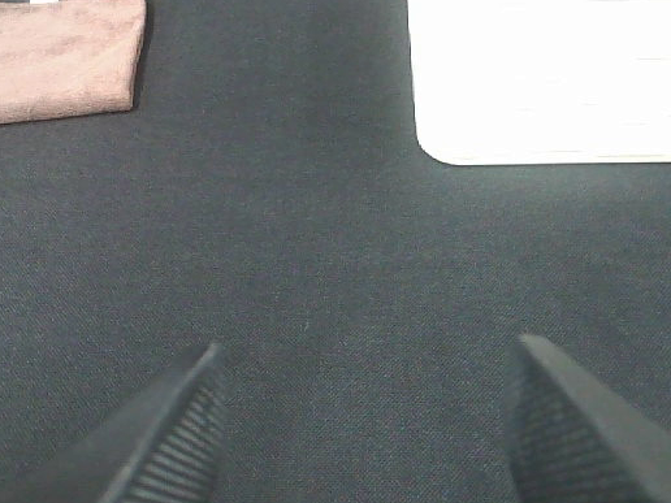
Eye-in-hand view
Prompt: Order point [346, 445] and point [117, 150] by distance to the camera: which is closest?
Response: Point [346, 445].

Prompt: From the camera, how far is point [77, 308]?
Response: 41.9 centimeters.

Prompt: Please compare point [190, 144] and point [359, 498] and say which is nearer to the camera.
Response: Point [359, 498].

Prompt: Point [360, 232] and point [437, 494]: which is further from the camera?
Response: Point [360, 232].

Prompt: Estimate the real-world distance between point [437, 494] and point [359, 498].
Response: 4.0 centimeters.

